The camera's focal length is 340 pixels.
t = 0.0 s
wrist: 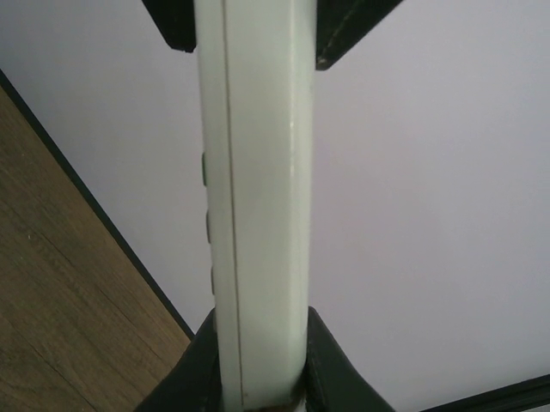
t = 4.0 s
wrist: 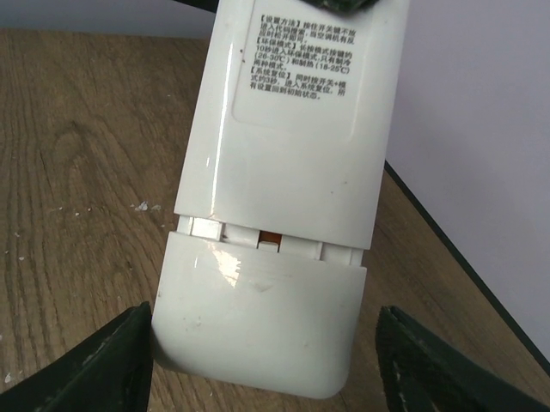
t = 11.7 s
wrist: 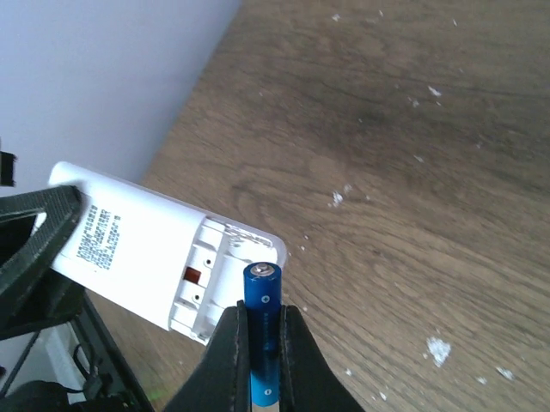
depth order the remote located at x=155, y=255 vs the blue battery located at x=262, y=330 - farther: the remote
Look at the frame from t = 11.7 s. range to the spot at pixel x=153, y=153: 63.4cm
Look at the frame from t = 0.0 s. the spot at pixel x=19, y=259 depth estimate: 29.8cm
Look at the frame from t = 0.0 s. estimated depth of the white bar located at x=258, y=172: 4.6cm
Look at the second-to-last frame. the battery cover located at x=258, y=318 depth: 8.3cm
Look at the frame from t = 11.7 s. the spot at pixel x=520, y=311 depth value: 23.8cm
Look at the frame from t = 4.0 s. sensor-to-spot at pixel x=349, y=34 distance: 8.8cm
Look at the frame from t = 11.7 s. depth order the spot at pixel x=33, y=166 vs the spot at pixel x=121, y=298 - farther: the spot at pixel x=33, y=166
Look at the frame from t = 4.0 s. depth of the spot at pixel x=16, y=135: 37.0cm
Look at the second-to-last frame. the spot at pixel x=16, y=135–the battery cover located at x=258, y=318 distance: 41.7cm
